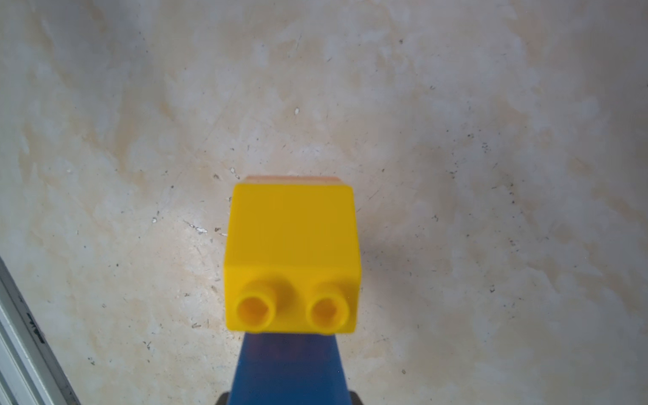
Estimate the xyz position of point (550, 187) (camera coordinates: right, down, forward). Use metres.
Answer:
(0.145, -0.008, 0.206)

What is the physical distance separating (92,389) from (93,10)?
309 millimetres

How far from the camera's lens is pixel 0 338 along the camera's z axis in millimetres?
232

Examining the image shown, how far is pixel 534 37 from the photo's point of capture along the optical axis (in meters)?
0.206

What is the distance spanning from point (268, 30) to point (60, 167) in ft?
0.682

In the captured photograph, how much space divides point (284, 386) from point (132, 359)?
238mm

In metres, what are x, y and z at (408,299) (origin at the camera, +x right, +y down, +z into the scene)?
(0.061, 0.067, 0.212)

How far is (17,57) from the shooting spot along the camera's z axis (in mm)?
227

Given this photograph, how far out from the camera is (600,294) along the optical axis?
0.206 metres

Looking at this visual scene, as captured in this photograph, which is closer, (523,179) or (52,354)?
(523,179)

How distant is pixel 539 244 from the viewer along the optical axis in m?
0.207

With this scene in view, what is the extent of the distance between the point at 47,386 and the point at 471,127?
422 millimetres

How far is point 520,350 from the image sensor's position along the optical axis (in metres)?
0.209

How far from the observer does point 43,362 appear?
0.233 metres

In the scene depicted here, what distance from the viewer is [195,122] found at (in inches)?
8.65

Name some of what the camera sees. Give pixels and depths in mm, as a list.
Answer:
- blue prong (288, 389): 74 mm

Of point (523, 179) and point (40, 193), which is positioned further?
point (40, 193)
